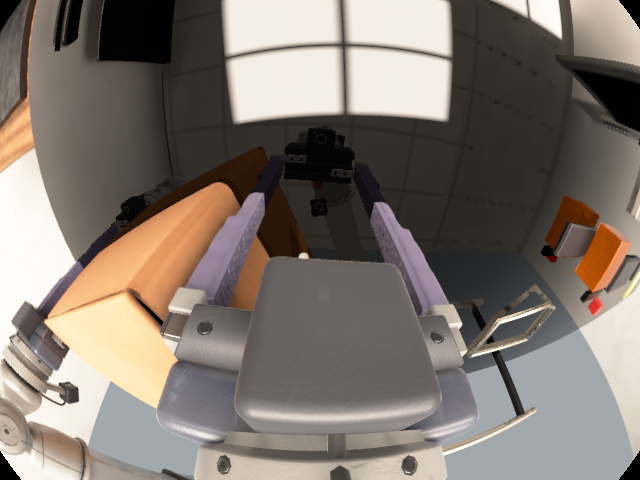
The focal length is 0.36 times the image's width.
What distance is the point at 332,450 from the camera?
2.6 centimetres

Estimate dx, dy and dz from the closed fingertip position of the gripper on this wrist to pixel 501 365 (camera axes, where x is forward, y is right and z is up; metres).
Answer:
(0.159, 0.380, -0.286)

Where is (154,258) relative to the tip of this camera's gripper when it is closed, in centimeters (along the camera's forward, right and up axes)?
(-8.9, -6.8, -3.2)

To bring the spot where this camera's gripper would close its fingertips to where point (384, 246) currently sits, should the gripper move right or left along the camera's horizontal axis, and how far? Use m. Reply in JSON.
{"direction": "right", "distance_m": 0.040}

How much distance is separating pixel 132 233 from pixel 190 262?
0.371ft

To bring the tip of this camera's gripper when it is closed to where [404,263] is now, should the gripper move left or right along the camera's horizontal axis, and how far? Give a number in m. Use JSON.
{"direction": "right", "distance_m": 0.041}

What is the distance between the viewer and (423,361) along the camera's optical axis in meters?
0.03

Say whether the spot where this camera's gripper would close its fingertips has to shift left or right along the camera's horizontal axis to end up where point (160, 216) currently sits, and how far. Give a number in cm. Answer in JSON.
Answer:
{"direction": "left", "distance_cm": 11.7}

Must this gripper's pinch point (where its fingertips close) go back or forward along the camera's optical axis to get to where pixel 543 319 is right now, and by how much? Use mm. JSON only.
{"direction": "forward", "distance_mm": 120}

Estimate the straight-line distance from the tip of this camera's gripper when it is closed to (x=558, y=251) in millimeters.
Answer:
324

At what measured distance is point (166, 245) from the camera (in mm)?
86

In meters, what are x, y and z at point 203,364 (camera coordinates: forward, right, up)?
(0.047, -0.029, -0.031)

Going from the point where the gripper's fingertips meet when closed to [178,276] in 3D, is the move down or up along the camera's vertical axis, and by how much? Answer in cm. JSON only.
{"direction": "down", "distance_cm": 4.0}

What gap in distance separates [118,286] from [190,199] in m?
0.09

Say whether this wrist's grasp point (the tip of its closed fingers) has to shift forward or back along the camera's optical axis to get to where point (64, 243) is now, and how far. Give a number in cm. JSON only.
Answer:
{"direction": "forward", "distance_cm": 70.3}

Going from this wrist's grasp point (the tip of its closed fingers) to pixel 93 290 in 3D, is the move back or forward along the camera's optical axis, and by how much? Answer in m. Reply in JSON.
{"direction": "back", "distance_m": 0.089}

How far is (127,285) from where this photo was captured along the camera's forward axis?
63 mm

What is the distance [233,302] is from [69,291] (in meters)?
0.18

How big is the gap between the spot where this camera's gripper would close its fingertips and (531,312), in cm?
36.3

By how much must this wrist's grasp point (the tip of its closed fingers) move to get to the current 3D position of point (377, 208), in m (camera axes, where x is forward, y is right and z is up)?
(-0.011, 0.041, -0.002)
